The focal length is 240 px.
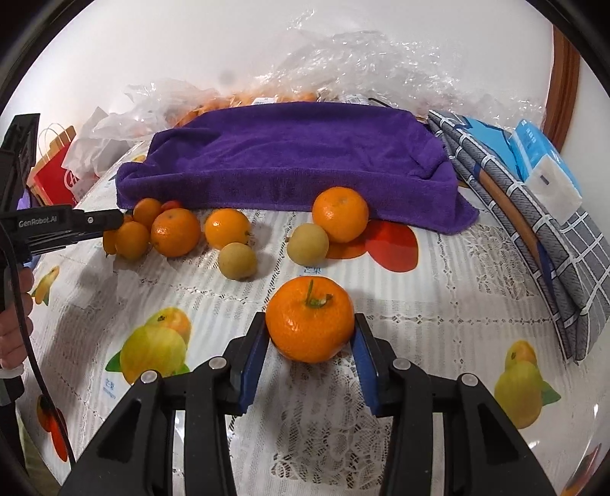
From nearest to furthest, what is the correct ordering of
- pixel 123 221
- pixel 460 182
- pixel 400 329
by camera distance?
pixel 400 329 < pixel 123 221 < pixel 460 182

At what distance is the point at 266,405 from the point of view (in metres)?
0.10

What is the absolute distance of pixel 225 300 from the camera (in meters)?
0.14

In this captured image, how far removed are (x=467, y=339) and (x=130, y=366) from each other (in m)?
0.22

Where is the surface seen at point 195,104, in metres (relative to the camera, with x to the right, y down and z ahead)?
(-0.215, -0.293, 0.335)

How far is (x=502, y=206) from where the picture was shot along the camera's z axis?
6.48 inches

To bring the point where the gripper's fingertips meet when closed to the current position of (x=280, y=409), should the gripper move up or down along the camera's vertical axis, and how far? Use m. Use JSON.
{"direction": "down", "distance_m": 0.040}

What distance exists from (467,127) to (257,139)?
0.28 m

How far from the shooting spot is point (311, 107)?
0.964ft

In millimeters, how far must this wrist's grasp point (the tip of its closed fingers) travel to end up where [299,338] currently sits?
39

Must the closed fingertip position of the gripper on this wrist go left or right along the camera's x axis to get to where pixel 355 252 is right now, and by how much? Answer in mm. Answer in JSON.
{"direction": "right", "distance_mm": 32}

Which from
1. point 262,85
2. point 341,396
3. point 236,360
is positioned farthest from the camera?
point 262,85

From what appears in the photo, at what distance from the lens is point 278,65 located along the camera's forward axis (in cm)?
34.3

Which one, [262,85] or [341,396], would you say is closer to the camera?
[341,396]

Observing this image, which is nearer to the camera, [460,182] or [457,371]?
[457,371]

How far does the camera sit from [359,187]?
16.5cm

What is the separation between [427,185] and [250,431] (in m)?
0.20

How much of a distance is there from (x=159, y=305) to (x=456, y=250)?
23.0 cm

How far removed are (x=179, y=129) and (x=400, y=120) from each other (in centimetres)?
30.7

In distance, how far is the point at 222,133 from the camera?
12.19 inches

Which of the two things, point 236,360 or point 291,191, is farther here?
point 291,191

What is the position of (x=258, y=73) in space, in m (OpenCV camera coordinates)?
(-0.105, -0.383, 0.362)

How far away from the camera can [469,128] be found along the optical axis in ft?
0.71

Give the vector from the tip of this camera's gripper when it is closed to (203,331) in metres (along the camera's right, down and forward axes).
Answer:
(-0.067, 0.008, 0.001)

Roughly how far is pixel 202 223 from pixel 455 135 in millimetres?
285

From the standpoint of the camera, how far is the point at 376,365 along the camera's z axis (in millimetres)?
72

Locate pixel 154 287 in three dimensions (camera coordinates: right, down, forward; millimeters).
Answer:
(-120, 22, 152)
